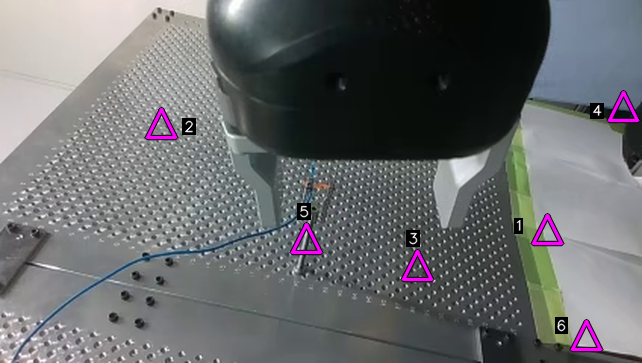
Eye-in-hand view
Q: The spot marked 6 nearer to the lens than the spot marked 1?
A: yes
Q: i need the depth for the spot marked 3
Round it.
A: The spot marked 3 sits about 26 inches away.
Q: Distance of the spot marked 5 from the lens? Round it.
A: The depth is 23 inches.
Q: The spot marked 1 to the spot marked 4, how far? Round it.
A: ~21 inches
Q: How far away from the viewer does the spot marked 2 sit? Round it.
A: About 31 inches from the camera.
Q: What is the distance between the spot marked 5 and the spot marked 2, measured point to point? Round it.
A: The distance is about 15 inches.
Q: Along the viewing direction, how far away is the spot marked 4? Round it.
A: Estimated at 43 inches.
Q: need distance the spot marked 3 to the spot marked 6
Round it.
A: About 10 inches.
